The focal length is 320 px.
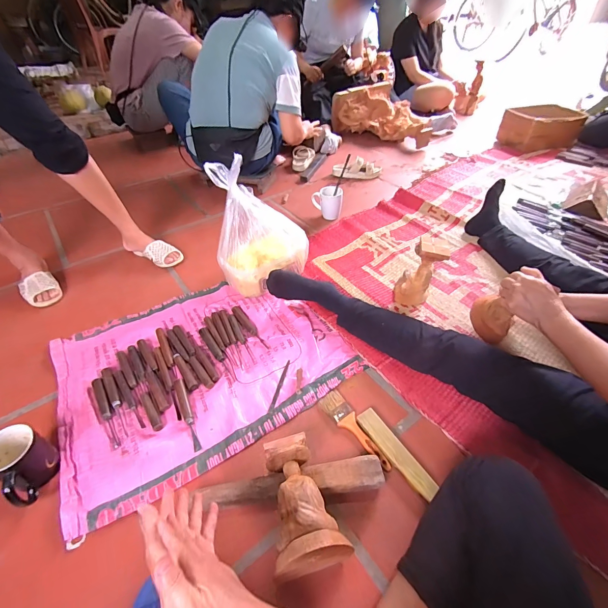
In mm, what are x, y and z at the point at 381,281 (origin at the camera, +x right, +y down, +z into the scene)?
(231, -66, 964)

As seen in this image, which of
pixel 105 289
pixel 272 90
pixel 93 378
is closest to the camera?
pixel 93 378

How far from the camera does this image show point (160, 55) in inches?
61.20

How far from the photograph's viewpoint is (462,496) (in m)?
0.45

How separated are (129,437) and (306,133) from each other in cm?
138.5

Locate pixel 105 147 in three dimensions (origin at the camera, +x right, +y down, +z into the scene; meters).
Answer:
(-1.119, -0.880, 1.830)

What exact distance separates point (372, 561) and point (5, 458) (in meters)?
0.65

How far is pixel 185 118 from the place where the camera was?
1.35 meters

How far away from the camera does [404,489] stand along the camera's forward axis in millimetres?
565

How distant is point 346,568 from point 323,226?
0.99 meters

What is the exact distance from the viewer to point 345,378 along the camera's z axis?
0.73m

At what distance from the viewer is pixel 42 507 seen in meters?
0.56

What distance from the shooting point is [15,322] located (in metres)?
0.89

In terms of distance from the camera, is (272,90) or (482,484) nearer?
(482,484)

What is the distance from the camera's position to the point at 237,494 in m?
0.54

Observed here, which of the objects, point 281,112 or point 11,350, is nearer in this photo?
point 11,350

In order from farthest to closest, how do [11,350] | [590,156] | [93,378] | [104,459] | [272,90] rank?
[590,156] → [272,90] → [11,350] → [93,378] → [104,459]

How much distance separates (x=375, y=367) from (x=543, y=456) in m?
0.34

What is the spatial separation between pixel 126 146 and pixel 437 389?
2.03m

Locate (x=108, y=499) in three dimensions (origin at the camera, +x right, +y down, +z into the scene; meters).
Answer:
(-0.340, 0.339, 0.563)

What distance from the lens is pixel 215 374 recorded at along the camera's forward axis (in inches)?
29.17

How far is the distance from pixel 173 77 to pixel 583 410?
1987 mm

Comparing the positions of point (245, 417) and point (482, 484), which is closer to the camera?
point (482, 484)
